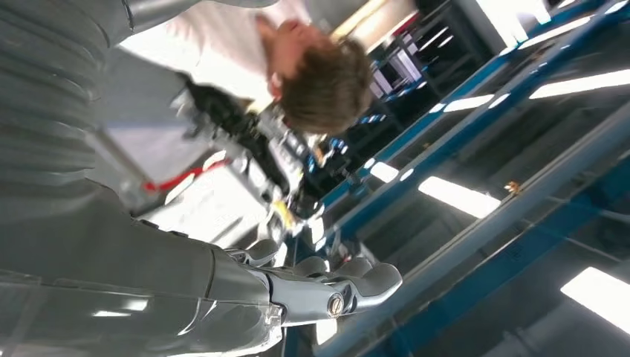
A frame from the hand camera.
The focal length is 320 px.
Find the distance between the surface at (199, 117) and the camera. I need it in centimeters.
Close to 194.4 cm.

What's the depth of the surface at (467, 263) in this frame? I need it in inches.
The depth is 89.1 in.

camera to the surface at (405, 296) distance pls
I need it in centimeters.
231.6 cm, roughly.

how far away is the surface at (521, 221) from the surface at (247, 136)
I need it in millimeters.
Approximately 1963 mm.

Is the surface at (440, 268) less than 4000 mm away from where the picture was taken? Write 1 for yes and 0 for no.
1

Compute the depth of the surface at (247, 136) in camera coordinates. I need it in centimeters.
I'd say 207.2 cm.

